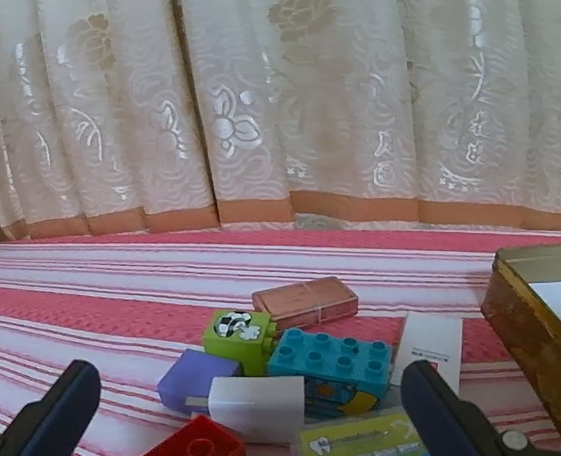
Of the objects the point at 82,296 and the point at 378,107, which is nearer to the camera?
the point at 82,296

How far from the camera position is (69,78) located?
37.1cm

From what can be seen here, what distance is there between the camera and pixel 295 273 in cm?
34.4

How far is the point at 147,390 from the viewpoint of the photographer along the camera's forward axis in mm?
207

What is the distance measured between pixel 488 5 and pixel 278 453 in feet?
1.514

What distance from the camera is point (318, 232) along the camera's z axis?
1.404ft

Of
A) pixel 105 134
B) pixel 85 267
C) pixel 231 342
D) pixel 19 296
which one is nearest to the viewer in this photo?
pixel 231 342

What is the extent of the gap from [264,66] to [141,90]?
0.144m

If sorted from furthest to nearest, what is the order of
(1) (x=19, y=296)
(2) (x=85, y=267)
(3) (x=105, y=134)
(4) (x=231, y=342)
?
(3) (x=105, y=134)
(2) (x=85, y=267)
(1) (x=19, y=296)
(4) (x=231, y=342)

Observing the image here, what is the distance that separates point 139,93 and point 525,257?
0.423 m

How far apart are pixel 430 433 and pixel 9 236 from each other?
629 mm

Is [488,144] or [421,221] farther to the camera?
[421,221]

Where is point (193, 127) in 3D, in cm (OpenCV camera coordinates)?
(-9.7, -11.5, 39.4)

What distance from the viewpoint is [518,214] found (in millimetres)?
411

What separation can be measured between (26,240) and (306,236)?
0.430 metres

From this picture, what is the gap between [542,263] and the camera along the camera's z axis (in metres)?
0.269

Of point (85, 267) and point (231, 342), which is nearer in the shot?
point (231, 342)

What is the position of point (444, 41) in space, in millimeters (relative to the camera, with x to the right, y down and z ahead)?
(187, -211, 340)

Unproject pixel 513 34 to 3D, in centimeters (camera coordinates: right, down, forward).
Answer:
(27.2, -22.7, 31.0)

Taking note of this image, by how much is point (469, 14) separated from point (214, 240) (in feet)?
1.325

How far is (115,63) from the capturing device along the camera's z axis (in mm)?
362

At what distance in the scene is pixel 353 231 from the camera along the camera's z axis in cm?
42.6

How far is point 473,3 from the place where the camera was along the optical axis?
306 millimetres
